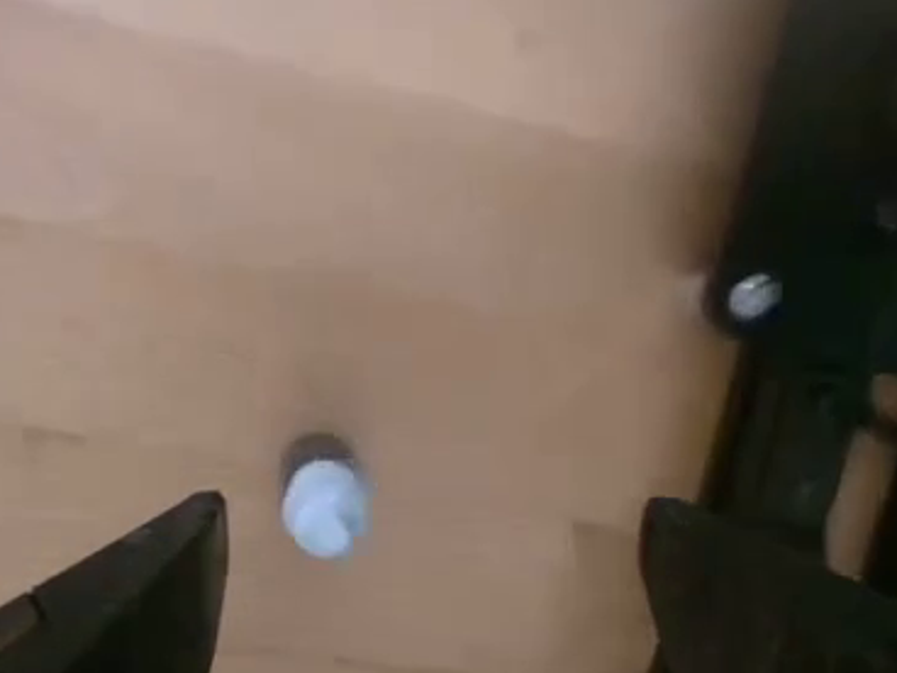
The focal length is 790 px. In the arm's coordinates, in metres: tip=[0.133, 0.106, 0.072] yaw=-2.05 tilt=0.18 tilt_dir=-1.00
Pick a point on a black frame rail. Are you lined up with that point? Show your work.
Black frame rail: pixel (812, 415)
Spot straight below the gripper: (377, 383)
Error right in the picture ≈ 0.106 m
Error up in the picture ≈ -0.006 m
Picture right, in the arm's axes = (cos(yaw), sin(yaw)) = (cos(-2.05), sin(-2.05)) = (-0.461, -0.887)
Picture up, in the arm's axes = (-sin(yaw), cos(yaw)) = (0.887, -0.461)
Move = error right × picture right + error up × picture up = 0.106 × (-0.461, -0.887) + (-0.006) × (0.887, -0.461) = (-0.054, -0.091) m
Target = tip + move = (0.133, 0.106) + (-0.054, -0.091) = (0.079, 0.015) m
Length of the move = √((-0.054)² + (-0.091)²) = 0.106 m
Lined up (within 0.02 m)? 0.106 ≥ 0.02, so no
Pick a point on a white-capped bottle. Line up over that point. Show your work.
White-capped bottle: pixel (320, 498)
Spot straight below the gripper: (377, 383)
Error right in the picture ≈ -0.015 m
Error up in the picture ≈ -0.018 m
Picture right, in the arm's axes = (cos(yaw), sin(yaw)) = (cos(-2.05), sin(-2.05)) = (-0.461, -0.887)
Picture up, in the arm's axes = (-sin(yaw), cos(yaw)) = (0.887, -0.461)
Move = error right × picture right + error up × picture up = -0.015 × (-0.461, -0.887) + (-0.018) × (0.887, -0.461) = (-0.009, 0.022) m
Target = tip + move = (0.133, 0.106) + (-0.009, 0.022) = (0.124, 0.128) m
Length of the move = √((-0.009)² + 0.022²) = 0.024 m
Lined up before moving (within 0.02 m)? 0.024 ≥ 0.02, so no
